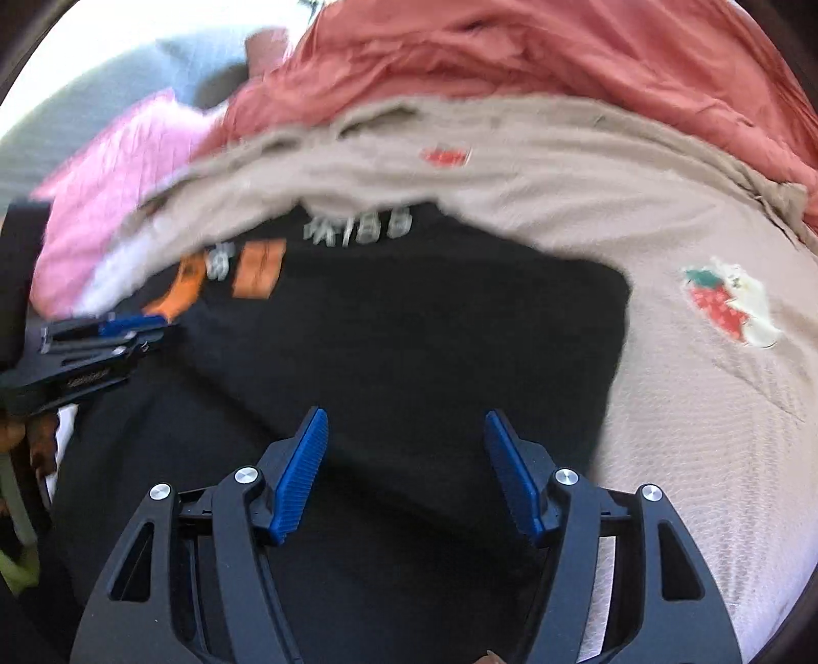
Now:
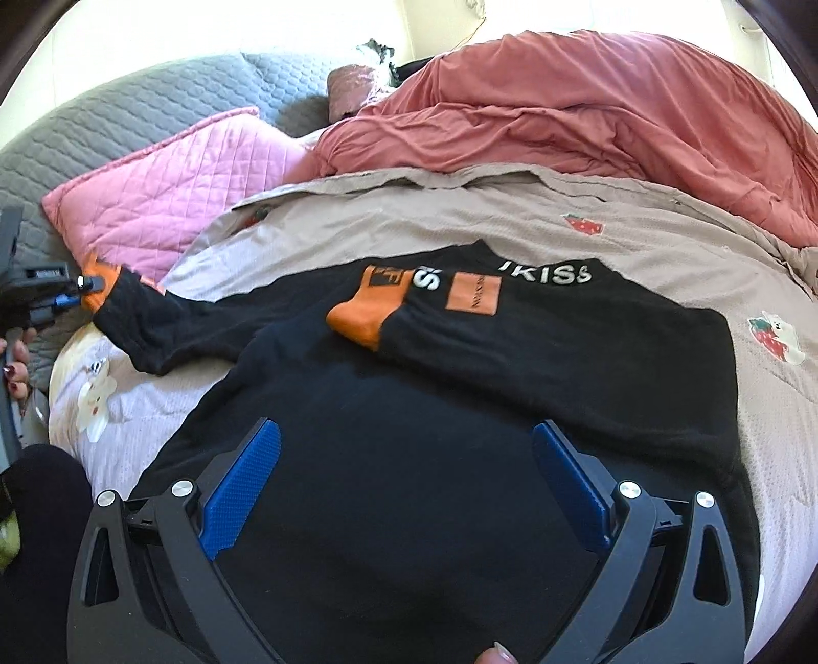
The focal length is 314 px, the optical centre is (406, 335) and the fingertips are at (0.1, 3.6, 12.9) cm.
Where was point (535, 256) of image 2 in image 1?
[358, 209]
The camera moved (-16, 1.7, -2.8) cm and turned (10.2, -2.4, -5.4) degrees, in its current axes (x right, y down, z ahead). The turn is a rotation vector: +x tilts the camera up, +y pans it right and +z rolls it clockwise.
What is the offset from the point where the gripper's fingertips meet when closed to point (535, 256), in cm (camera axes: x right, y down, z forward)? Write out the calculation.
Match in image 1: (358, 209)
Lens distortion: too large to triangulate
Estimated depth: about 30.5 cm
Right of the camera: about 13.6 cm
Down from the camera: about -8.4 cm
From the fingertips = (right, down, depth) - fingertips = (13.6, -8.4, 30.5) - (0.1, 3.6, 12.9) = (13.5, -12.0, 17.6) cm
If I closed now, would that point be between the fingertips? no
